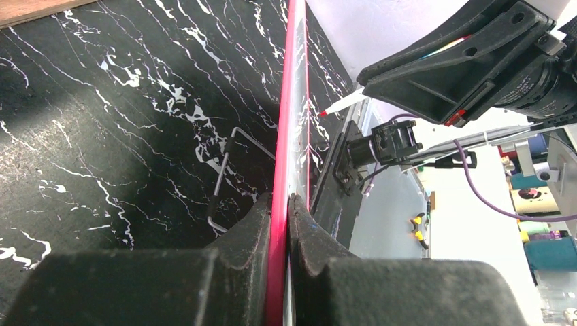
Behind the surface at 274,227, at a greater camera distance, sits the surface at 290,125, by 4 cm.
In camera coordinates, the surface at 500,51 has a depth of 22 cm.
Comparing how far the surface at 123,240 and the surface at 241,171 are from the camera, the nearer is the surface at 123,240.
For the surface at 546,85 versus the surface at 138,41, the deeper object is the surface at 138,41.
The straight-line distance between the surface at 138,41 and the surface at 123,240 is 22 cm.
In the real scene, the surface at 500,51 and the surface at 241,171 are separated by 30 cm, point to point.
